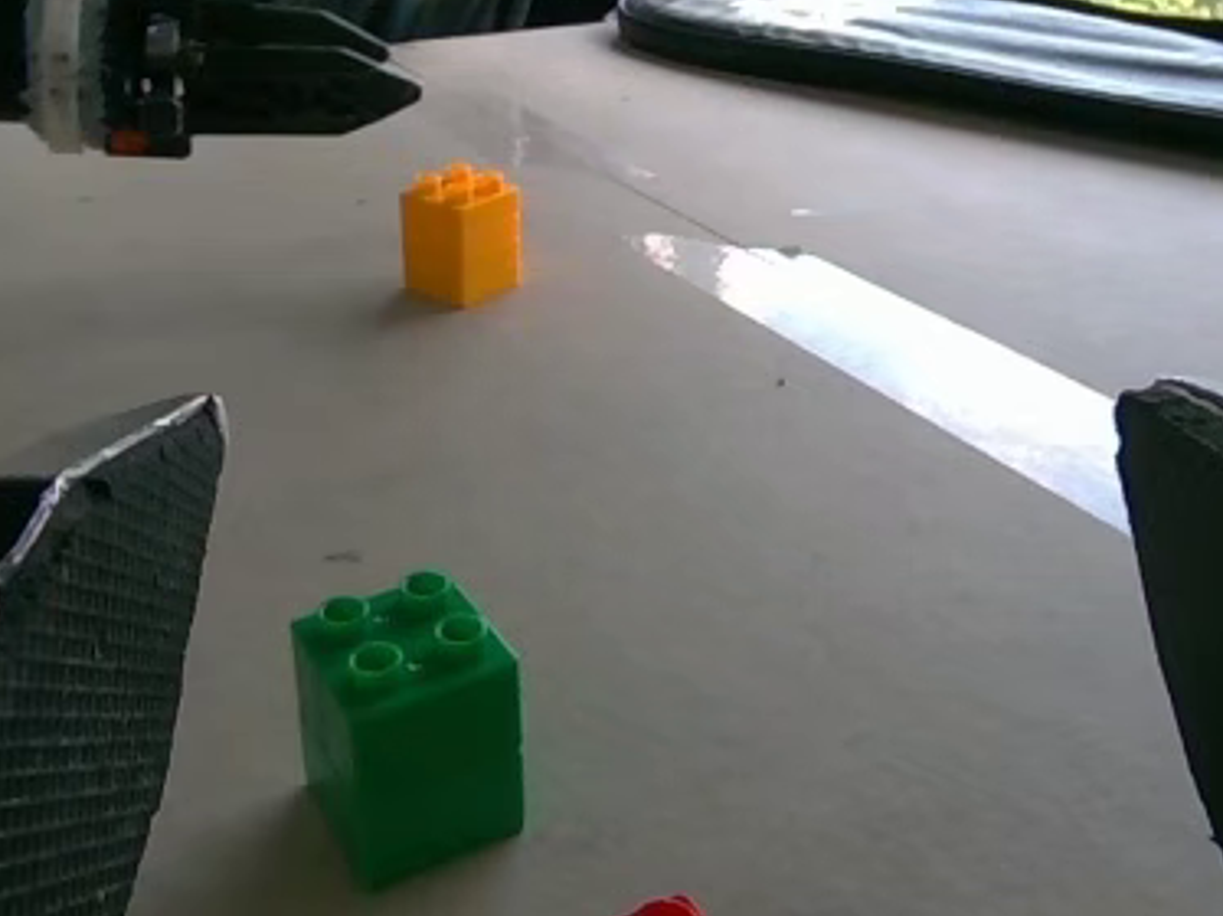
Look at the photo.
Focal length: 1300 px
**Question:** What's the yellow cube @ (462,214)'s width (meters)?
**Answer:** 0.04

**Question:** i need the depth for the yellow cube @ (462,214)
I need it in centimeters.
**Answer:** 43

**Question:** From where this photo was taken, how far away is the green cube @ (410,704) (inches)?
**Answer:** 8

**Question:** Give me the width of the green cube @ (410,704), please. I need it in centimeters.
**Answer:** 4

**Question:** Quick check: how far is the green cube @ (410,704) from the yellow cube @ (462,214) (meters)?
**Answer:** 0.24

